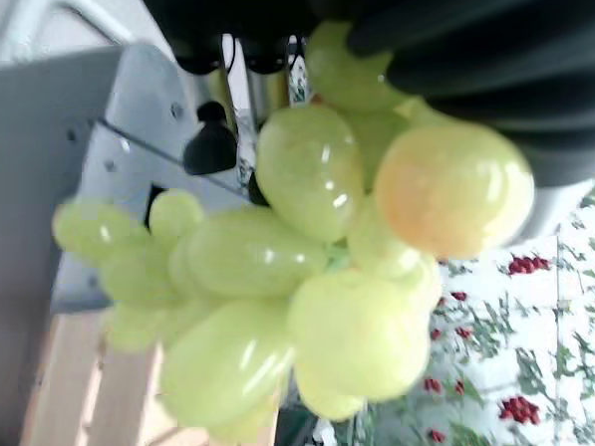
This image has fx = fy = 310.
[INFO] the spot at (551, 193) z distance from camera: 6 cm
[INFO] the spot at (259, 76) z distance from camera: 12 cm
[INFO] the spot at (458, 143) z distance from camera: 6 cm
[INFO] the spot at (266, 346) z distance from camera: 7 cm
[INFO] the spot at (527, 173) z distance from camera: 6 cm
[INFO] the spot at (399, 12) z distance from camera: 5 cm
